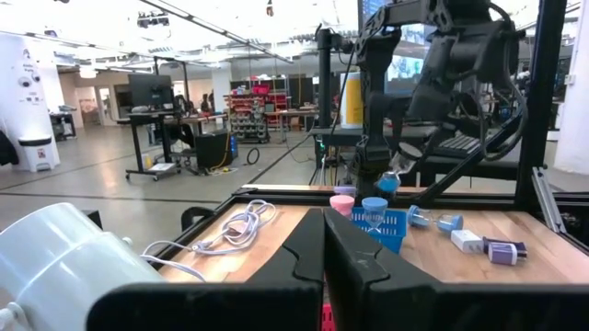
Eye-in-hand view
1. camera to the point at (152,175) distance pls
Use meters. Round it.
Estimated at 4.26 m.
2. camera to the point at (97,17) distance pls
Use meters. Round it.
Estimated at 4.70 m.
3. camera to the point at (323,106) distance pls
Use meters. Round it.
Estimated at 1.21 m.
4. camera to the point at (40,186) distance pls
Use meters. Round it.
Estimated at 4.03 m.
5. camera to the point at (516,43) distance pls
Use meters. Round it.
Estimated at 0.38 m.
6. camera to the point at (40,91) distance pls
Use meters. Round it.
Estimated at 4.44 m.
